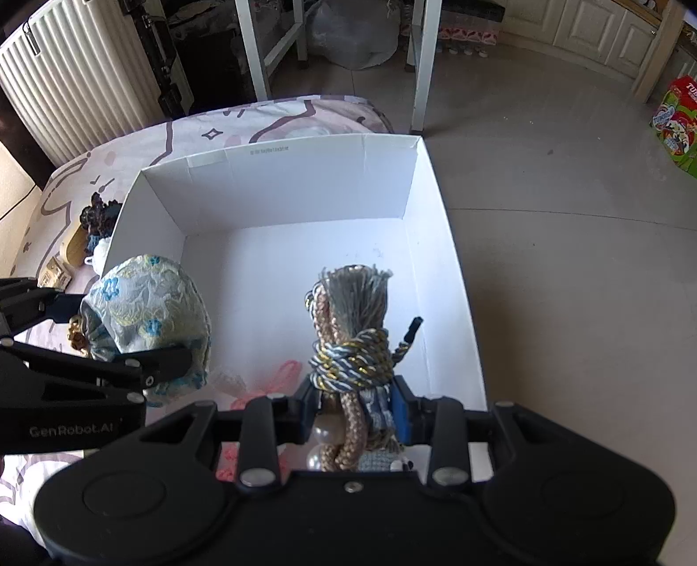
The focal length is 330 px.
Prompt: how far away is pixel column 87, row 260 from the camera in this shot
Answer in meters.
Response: Around 0.30 m

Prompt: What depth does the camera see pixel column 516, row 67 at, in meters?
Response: Around 0.88 m

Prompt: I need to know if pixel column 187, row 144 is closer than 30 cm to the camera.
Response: No

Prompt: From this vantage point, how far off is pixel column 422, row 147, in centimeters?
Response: Around 25 cm

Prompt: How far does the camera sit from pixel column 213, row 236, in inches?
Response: Around 14 in

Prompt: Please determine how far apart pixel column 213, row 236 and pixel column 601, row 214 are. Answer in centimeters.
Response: Around 79 cm

